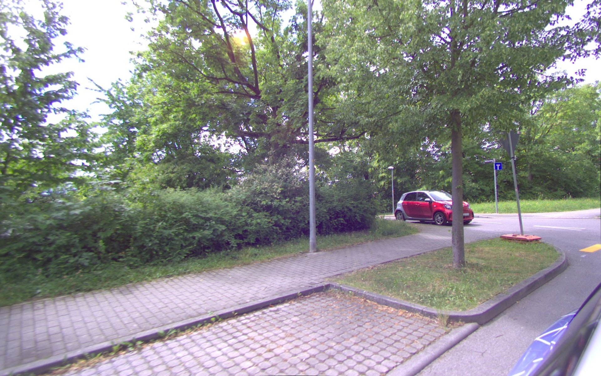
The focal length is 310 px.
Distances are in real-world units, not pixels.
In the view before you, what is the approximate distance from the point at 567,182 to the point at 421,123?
28307 mm

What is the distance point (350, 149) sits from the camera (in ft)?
33.1

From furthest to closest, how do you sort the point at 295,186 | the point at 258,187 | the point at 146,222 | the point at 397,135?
1. the point at 295,186
2. the point at 258,187
3. the point at 397,135
4. the point at 146,222

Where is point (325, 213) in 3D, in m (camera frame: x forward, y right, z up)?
(8.65, 0.81, -0.78)

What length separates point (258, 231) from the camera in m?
7.43

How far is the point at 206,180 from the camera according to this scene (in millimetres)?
16525

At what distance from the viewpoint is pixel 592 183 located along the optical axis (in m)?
26.8

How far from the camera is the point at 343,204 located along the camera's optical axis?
9.15 metres

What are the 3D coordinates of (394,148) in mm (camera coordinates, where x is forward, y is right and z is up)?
(6801, 2151, 764)

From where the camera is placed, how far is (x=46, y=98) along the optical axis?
638 cm

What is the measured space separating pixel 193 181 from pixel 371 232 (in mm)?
9708

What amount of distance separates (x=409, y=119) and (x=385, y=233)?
188 inches

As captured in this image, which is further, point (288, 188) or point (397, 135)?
point (288, 188)

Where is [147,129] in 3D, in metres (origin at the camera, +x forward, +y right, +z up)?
(18.18, -8.71, 3.10)

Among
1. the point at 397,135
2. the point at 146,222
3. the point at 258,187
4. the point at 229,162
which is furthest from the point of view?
the point at 229,162

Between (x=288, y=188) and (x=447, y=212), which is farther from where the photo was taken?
(x=447, y=212)

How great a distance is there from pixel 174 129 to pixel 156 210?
984cm

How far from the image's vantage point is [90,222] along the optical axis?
566cm

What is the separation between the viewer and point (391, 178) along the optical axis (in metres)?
28.1

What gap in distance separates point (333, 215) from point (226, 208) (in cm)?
375

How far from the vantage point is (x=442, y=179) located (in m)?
26.4

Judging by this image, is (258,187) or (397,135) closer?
(397,135)

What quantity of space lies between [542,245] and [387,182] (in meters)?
21.2
